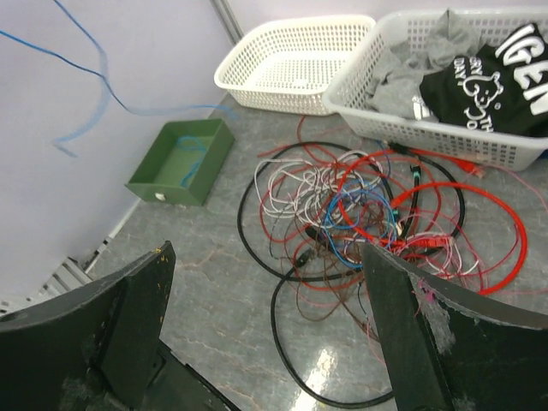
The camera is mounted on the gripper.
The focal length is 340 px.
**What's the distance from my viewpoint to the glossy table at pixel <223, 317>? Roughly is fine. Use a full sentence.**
In this image, the depth of the glossy table at pixel <223, 317> is roughly 535 mm.

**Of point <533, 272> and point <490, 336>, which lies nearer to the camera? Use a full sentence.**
Comparing point <533, 272> and point <490, 336>, the smaller distance from the camera belongs to point <490, 336>.

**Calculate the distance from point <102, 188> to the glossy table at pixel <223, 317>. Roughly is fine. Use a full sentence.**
The distance from point <102, 188> to the glossy table at pixel <223, 317> is 465 mm.

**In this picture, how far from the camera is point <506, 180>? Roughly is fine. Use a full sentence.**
The estimated depth of point <506, 180> from the camera is 479 mm.

